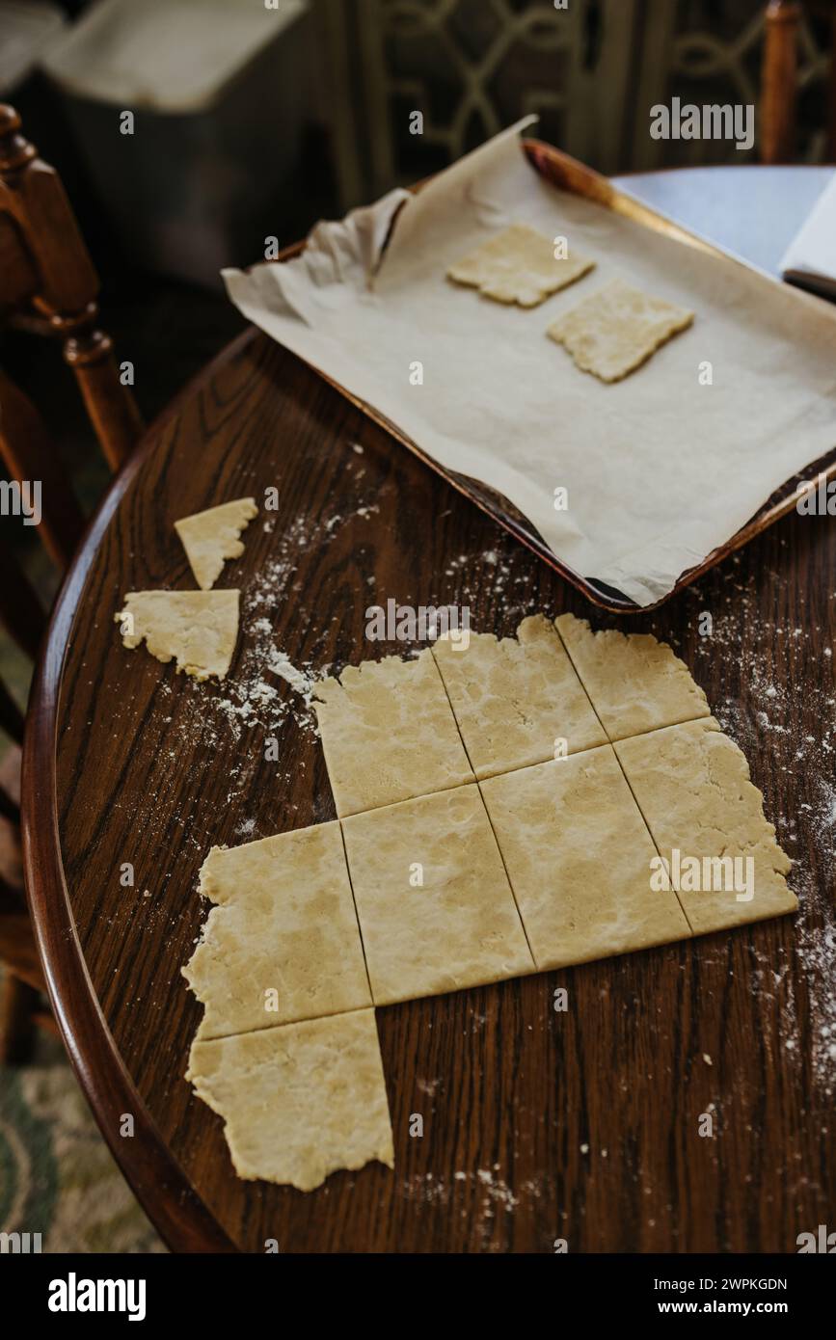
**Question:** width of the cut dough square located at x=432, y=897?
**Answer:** Roughly 0.085 m

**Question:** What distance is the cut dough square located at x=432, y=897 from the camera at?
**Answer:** Roughly 0.657 m

